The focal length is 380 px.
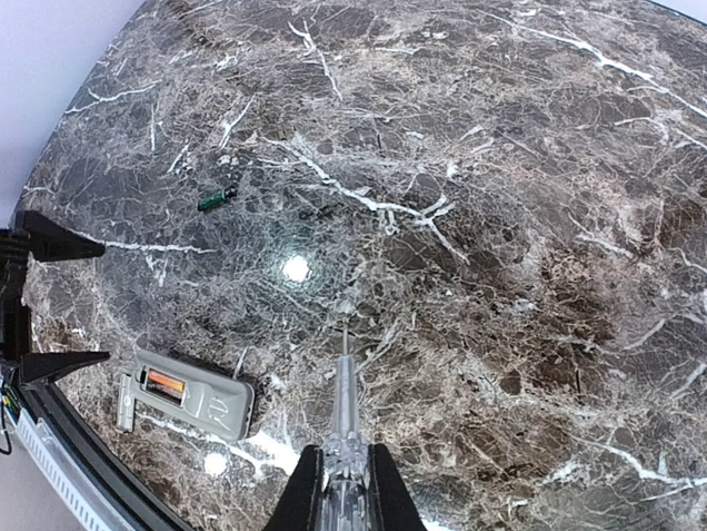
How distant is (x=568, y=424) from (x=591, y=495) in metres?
0.06

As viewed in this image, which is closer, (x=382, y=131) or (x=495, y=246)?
(x=495, y=246)

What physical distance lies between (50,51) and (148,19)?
0.21 meters

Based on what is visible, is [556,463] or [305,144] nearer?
[556,463]

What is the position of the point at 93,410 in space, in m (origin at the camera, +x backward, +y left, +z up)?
(-0.331, 0.285, -0.159)

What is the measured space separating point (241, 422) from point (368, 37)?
392mm

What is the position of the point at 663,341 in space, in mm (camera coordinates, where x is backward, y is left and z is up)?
(-213, -228, -55)

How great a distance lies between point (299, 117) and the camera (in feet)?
1.16

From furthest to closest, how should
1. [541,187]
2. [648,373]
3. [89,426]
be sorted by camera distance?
[89,426], [541,187], [648,373]

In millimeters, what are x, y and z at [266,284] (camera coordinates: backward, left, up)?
(-312, 73, -16)

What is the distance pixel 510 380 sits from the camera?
0.790ft

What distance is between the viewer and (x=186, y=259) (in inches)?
13.53

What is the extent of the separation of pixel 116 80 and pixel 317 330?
557 millimetres

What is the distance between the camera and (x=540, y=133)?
28.2cm

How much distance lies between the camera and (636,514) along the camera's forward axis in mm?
183

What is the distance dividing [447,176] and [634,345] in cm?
19.6

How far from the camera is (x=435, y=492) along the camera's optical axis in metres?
0.23

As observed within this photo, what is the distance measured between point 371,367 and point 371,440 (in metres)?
0.05

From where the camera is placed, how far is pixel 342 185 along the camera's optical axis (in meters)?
0.32

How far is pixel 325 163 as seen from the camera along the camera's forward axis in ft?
1.08

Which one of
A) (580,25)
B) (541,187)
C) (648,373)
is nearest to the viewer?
(648,373)

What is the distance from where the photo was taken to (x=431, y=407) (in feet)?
0.82

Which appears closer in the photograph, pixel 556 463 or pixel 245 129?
pixel 556 463
